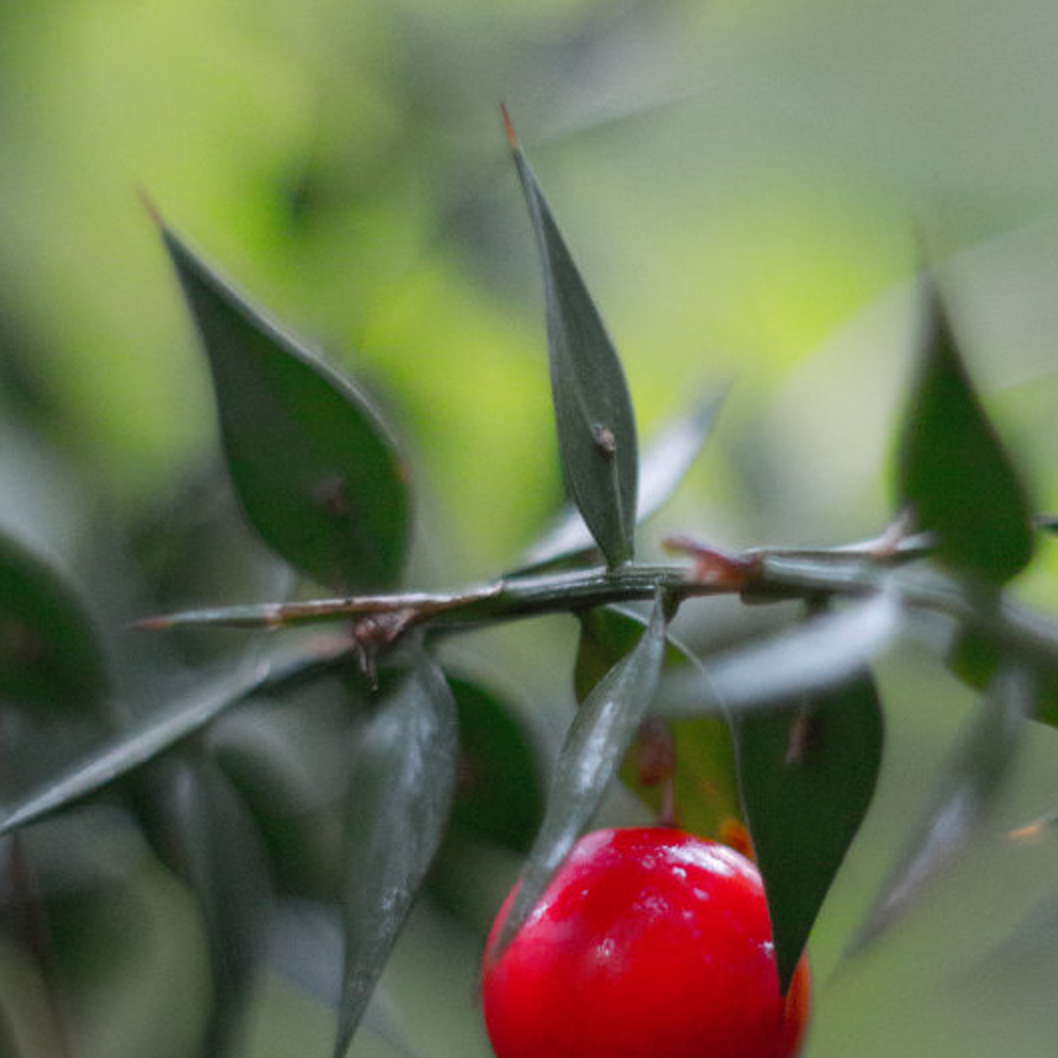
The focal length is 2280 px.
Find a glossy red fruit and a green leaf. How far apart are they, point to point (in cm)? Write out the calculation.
Glossy red fruit: pixel (647, 1001), depth ≈ 7.9 cm
Green leaf: pixel (585, 387), depth ≈ 7.5 cm
Difference across the image ≈ 2.1 cm
Depth difference = 7.9 - 7.5 = 0.4 cm
Straight-line distance = sqrt(difference across the image^2 + depth difference^2) = sqrt(2.1^2 + 0.4^2) = 2.1 cm
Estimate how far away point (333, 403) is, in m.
0.08
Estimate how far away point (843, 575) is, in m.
0.08
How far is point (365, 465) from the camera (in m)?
0.08
